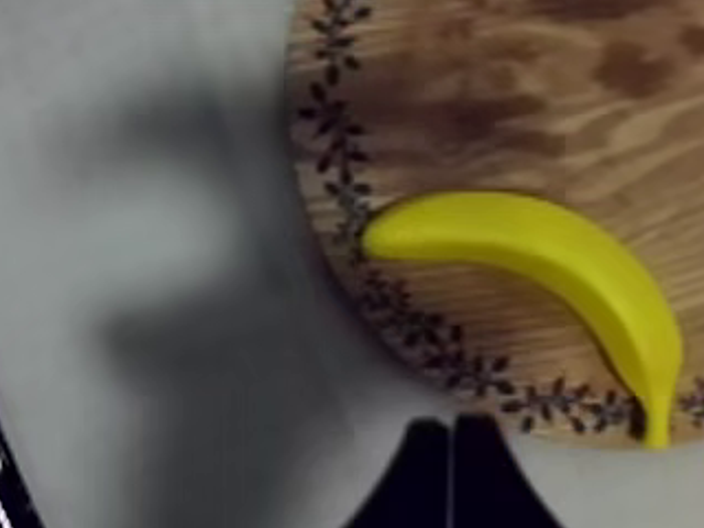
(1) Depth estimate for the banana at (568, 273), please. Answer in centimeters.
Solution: Approx. 32.1 centimeters.
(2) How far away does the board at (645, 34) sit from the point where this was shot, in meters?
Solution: Approx. 0.360 meters.
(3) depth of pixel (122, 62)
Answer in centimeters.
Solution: Approx. 34.7 centimeters.
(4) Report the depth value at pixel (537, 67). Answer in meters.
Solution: Approx. 0.357 meters.
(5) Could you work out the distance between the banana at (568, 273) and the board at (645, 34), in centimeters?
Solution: Approx. 12.5 centimeters.
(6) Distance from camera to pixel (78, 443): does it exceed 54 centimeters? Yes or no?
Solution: No.
